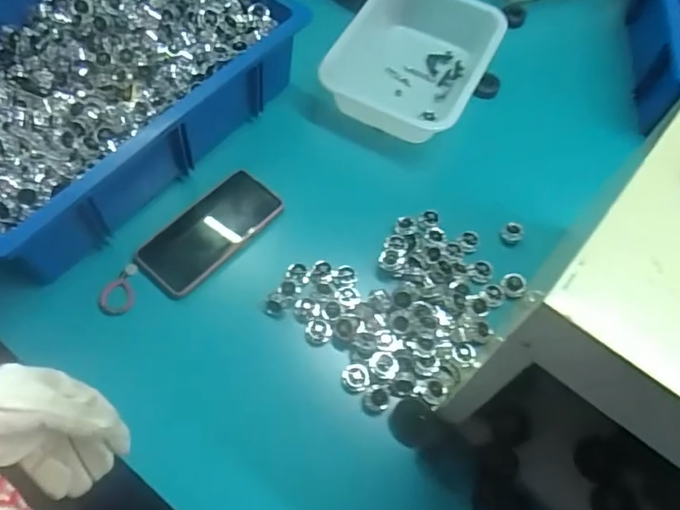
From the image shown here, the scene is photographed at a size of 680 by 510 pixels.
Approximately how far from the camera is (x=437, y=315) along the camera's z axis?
586 mm

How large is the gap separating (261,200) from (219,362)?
198mm

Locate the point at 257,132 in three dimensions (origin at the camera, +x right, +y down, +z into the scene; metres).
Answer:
(-0.115, -0.170, 0.735)

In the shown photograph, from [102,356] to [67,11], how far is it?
1.433 ft

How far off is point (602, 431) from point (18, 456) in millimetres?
528

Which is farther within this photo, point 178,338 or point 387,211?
point 387,211

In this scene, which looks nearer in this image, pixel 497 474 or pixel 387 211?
pixel 497 474

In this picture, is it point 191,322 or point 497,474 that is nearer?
point 497,474

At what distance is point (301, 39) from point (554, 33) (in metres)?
0.497

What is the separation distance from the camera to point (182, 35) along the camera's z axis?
2.143 ft

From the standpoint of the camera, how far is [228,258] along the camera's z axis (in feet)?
2.010

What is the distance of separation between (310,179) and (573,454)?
1.515ft

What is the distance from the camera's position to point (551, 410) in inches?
21.73

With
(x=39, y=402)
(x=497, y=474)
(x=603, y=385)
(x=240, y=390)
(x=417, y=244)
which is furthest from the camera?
(x=417, y=244)

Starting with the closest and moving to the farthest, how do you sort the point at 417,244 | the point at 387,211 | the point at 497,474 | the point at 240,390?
the point at 497,474 → the point at 240,390 → the point at 417,244 → the point at 387,211

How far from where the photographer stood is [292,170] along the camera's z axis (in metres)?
0.754

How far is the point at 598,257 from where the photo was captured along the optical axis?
0.322 m

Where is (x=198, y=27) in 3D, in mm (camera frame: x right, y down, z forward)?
(-178, -285, 661)

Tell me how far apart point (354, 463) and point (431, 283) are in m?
0.212

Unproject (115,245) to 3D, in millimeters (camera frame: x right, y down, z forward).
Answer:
(-258, -11, 601)

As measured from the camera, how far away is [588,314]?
0.312 m

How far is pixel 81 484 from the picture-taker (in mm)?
420

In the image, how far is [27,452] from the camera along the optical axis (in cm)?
39.8
